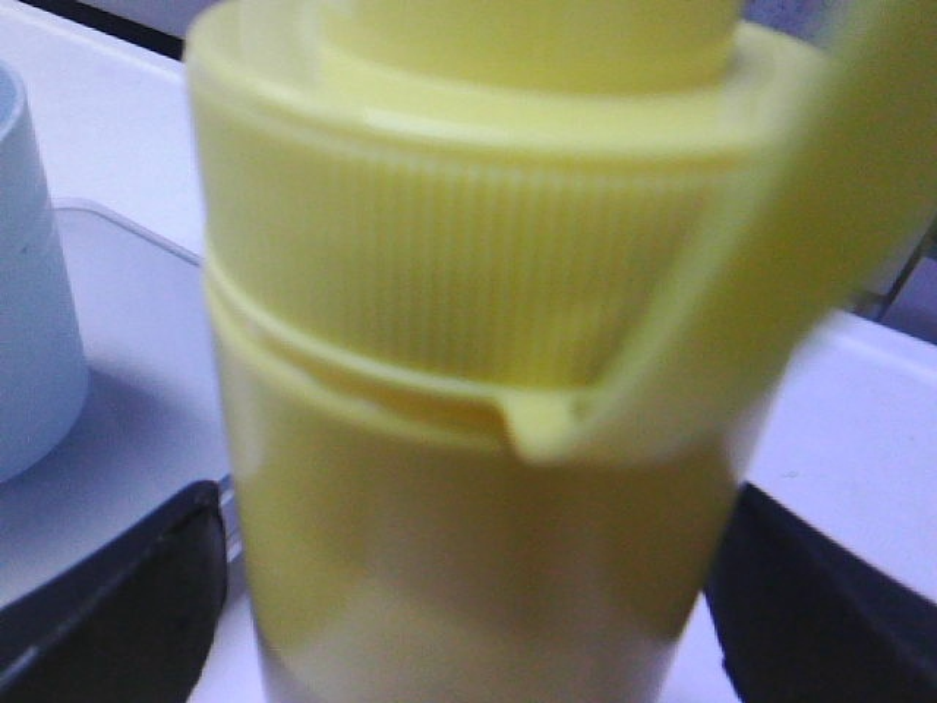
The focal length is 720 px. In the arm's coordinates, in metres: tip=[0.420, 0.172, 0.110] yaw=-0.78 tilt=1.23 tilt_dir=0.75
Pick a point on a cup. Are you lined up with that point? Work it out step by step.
Cup: at (44, 372)
Spot straight below the gripper: (482, 532)
Offset right in the image ≈ -0.097 m
Offset up in the image ≈ 0.054 m
Image right, in the arm's axes = (cos(yaw), sin(yaw)) = (cos(-0.78), sin(-0.78)) = (0.711, -0.703)
Image up, in the arm's axes = (-sin(yaw), cos(yaw)) = (0.703, 0.711)
Move = offset right × image right + offset up × image up = -0.097 × (0.711, -0.703) + 0.054 × (0.703, 0.711) = (-0.031, 0.107) m
Target = tip + move = (0.420, 0.172) + (-0.031, 0.107) = (0.389, 0.279) m
Length of the move = √((-0.031)² + 0.107²) = 0.111 m
Lined up (within 0.02 m)? 0.111 ≥ 0.02, so no
